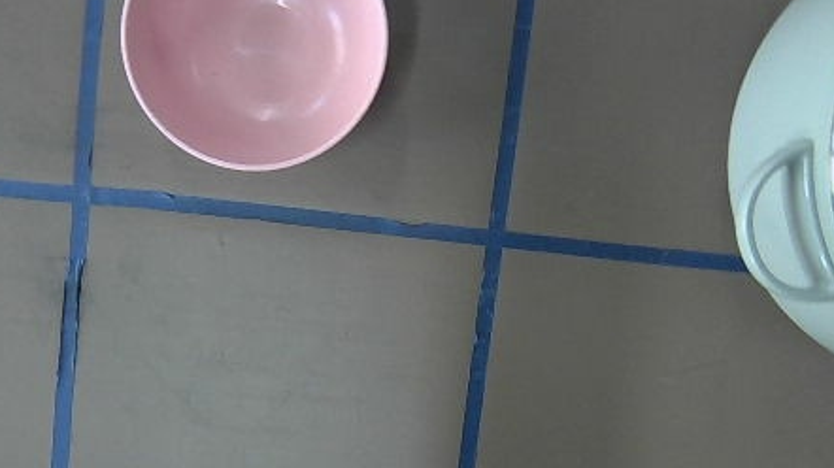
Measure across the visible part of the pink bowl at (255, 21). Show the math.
Physical size ~ 14.3 cm
Opposite edges: (121, 34), (385, 34)
Apparent size = 385 - 121 = 264 px
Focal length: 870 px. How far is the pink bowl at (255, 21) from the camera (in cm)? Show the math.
Distance = focal length * physical size / apparent size = 870 * 14.3 / 264 = 47.1 cm
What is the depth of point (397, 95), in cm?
50.0
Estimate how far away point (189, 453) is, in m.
0.522
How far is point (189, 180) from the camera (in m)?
0.505
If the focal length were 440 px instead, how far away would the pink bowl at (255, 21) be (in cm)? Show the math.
Distance = focal length * physical size / apparent size = 440 * 14.3 / 264 = 23.8 cm
